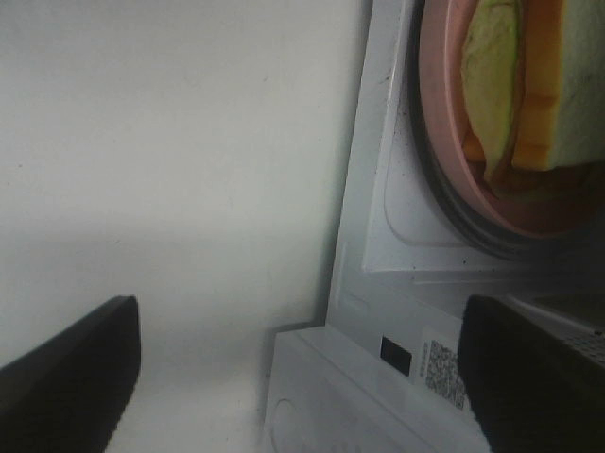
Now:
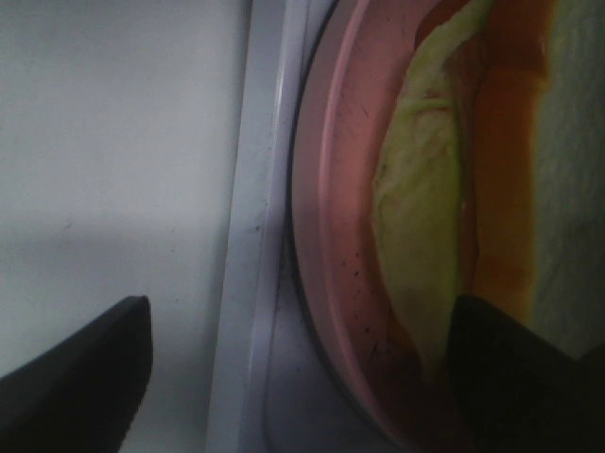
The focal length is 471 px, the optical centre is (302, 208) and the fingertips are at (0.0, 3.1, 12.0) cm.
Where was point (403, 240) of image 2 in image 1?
[479, 84]
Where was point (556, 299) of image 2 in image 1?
[573, 114]
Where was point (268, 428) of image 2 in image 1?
[385, 208]
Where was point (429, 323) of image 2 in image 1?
[493, 137]
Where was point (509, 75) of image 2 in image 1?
out of view
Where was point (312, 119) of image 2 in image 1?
out of view
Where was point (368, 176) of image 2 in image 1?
[458, 45]
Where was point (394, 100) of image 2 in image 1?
out of view
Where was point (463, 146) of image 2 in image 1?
[519, 26]
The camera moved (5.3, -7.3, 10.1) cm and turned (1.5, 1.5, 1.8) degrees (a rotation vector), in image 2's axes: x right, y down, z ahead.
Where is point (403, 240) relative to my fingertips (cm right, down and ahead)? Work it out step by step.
Same point in image 1: (479, 84)
Lens distortion: small
With the camera's turn undone = (479, 84) rotated by (-1.5, -1.5, -1.8) degrees = (460, 93)
Parallax in y = 93 - 240 = -147 px
Pixels from centre = 93 - 208 = -115 px
Depth = (focal length * move down - pixels from centre * move ahead) / parallax = (471 * (-7.3) - (-115) * 10.1) / (-147) = (-3438.3 - (-1161.5)) / (-147) = -2276.8 / (-147) = 15.5 cm
Right of the camera = (x - centre x) * depth / focal length = (403 - 302) * 15.5 / 471 = 3.3 cm
Down from the camera = (y - centre y) * depth / focal length = (240 - 208) * 15.5 / 471 = 1.1 cm
From the fingertips = (right, down, depth) - fingertips = (3.3, 1.1, 15.5) - (0.0, 3.1, 12.0) = (3.3, -2.0, 3.5) cm
Between the fingers? no
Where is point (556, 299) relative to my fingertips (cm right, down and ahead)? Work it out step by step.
Same point in image 1: (573, 114)
Lens distortion: small
With the camera's turn undone = (573, 114) rotated by (-1.5, -1.5, -1.8) degrees = (553, 120)
Parallax in y = 120 - 299 = -179 px
Pixels from centre = 120 - 208 = -88 px
Depth = (focal length * move down - pixels from centre * move ahead) / parallax = (471 * (-7.3) - (-88) * 10.1) / (-179) = (-3438.3 - (-888.8)) / (-179) = -2549.5 / (-179) = 14.2 cm
Right of the camera = (x - centre x) * depth / focal length = (556 - 302) * 14.2 / 471 = 7.7 cm
Down from the camera = (y - centre y) * depth / focal length = (299 - 208) * 14.2 / 471 = 2.7 cm
From the fingertips = (right, down, depth) - fingertips = (7.7, 2.7, 14.2) - (0.0, 3.1, 12.0) = (7.7, -0.4, 2.2) cm
Between the fingers? no
